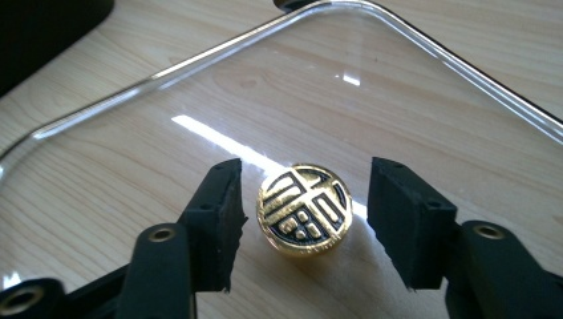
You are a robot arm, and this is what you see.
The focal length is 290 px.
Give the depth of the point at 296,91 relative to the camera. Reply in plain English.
Measured from the camera, the point at 296,91 is 166 mm away.

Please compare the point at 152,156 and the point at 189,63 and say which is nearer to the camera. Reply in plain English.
Looking at the point at 152,156 and the point at 189,63, what sits nearer the lens is the point at 152,156.

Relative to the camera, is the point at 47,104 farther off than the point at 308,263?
yes

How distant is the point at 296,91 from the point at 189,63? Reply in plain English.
The vector from the point at 189,63 to the point at 296,91 has a length of 75 mm.

